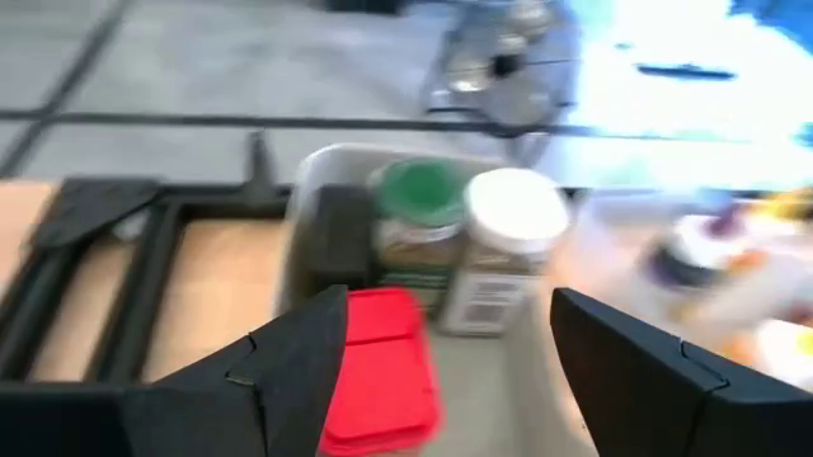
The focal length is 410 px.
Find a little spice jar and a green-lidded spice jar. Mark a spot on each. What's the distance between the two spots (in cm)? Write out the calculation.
Little spice jar: pixel (515, 198), depth ≈ 19.7 cm
Green-lidded spice jar: pixel (419, 185), depth ≈ 19.9 cm
Offset in the image plane ≈ 4.6 cm
Depth offset = 19.9 - 19.7 = 0.2 cm
Straight-line distance = √(offset in the image plane² + depth offset²) = √(4.6² + 0.2²) = 4.6 cm
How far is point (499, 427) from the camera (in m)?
0.232
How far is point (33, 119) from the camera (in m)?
1.503
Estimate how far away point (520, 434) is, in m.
0.228
